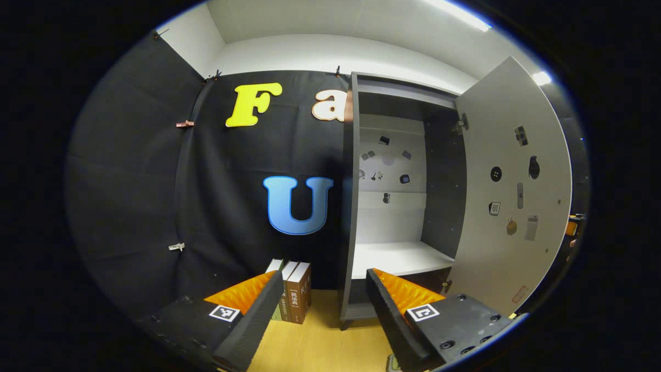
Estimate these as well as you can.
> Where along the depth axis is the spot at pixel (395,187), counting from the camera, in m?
0.710 meters
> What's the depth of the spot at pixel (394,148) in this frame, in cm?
72.3 centimeters
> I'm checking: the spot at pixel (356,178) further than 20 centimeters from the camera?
Yes
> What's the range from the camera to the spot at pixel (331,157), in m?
0.824 meters
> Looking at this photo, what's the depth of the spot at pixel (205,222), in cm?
70.2 centimeters
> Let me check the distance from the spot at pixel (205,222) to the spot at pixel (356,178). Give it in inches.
30.8 inches
